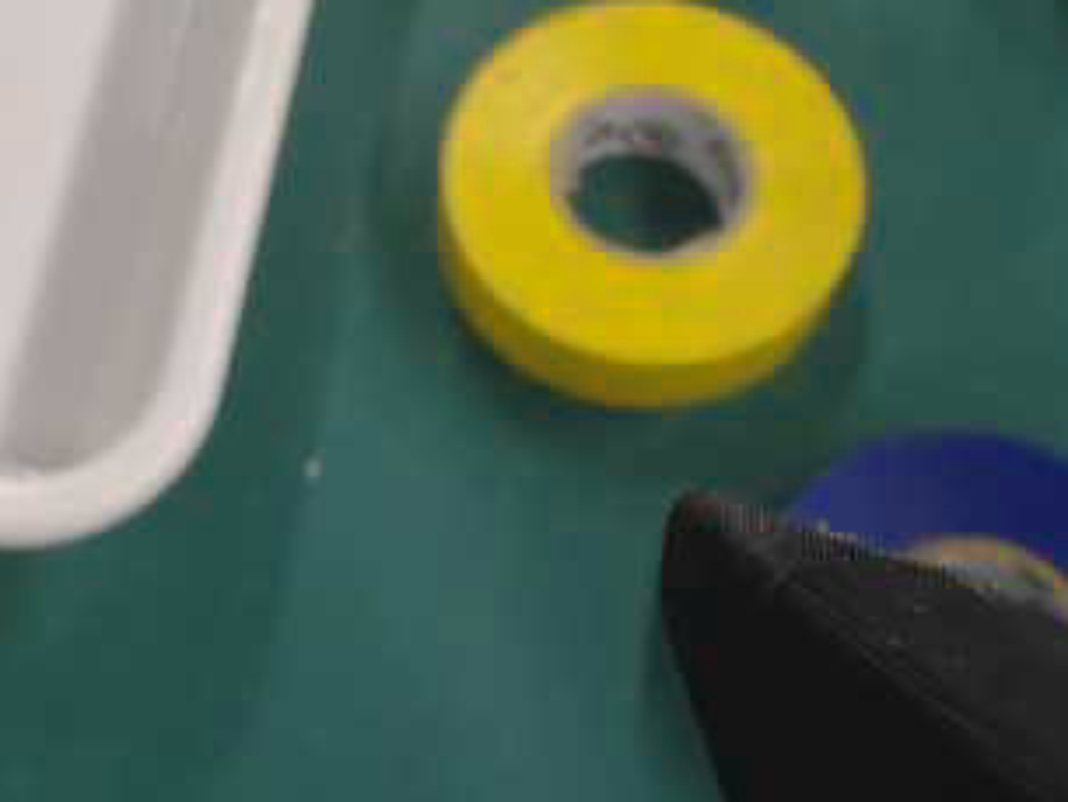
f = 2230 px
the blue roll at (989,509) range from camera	36.7 cm
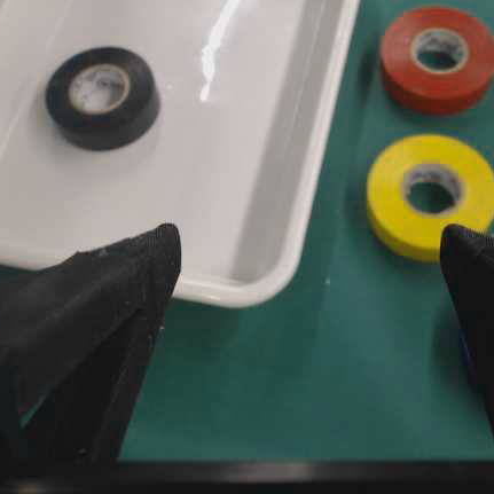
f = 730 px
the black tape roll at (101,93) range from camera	46.0 cm
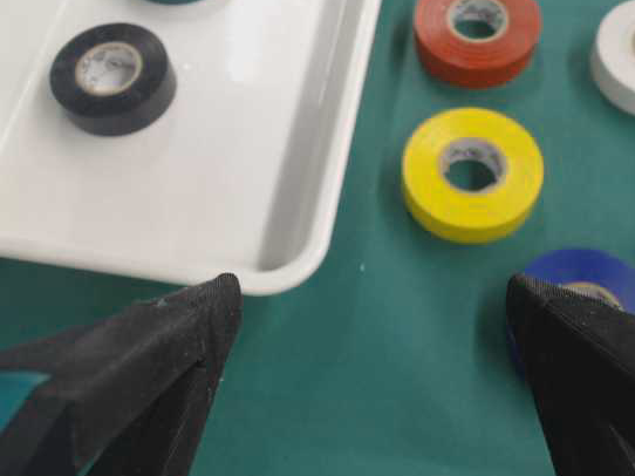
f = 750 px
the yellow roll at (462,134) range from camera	40.2 cm
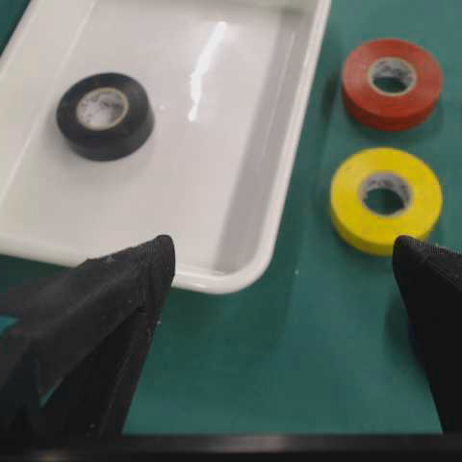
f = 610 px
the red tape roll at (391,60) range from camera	46.3 cm
